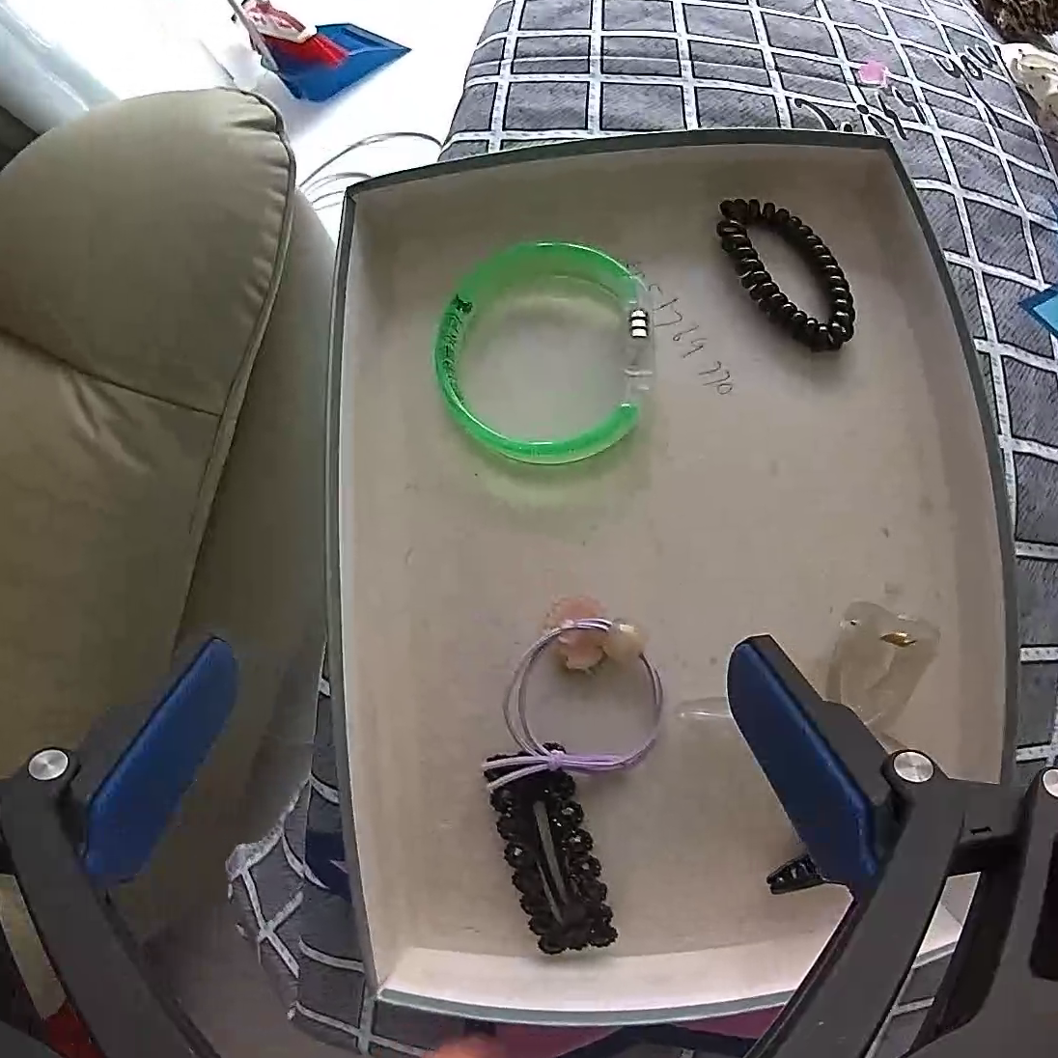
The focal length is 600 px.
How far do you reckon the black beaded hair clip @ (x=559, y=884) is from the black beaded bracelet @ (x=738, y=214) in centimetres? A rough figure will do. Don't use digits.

twenty-four centimetres

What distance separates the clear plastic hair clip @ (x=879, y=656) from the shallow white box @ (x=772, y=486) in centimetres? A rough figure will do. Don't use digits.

seven centimetres

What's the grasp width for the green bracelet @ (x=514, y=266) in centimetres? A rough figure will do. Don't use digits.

seven centimetres

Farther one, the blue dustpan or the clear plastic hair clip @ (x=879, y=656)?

the blue dustpan

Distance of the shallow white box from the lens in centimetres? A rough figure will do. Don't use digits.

eighteen centimetres

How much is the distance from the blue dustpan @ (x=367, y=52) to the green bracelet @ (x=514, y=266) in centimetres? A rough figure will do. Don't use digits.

one hundred nine centimetres

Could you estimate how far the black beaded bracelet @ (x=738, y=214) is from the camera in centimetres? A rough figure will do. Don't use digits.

nineteen centimetres

